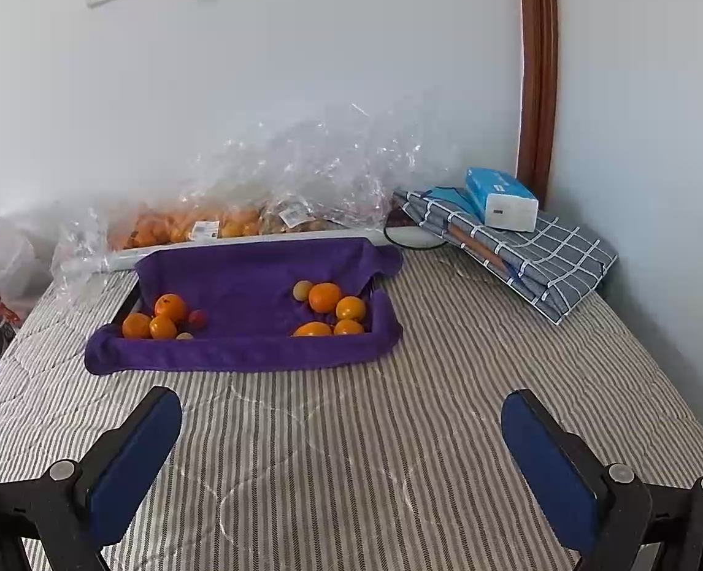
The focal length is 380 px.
Please report the distance between the lens and the spot at pixel (107, 389). Roughly is fine. Tell me briefly. Somewhere near 358 mm.
Is the spot at pixel (213, 300) nearer to the camera than the spot at pixel (219, 463), or the other way round? Answer in a sentence. It looks like the spot at pixel (219, 463) is nearer.
The spot at pixel (332, 568) and the spot at pixel (314, 413): how much farther off is the second one? Roughly is fine. Tell me briefly. by 122 mm
The spot at pixel (144, 34) — depth? Roughly is fine. Tell me briefly. Roughly 488 mm.
If you measured straight from the spot at pixel (107, 389) to the spot at pixel (213, 300) with a ruler, what would you get? Roughly is fine. Tell me briefly. Straight line: 187 mm.
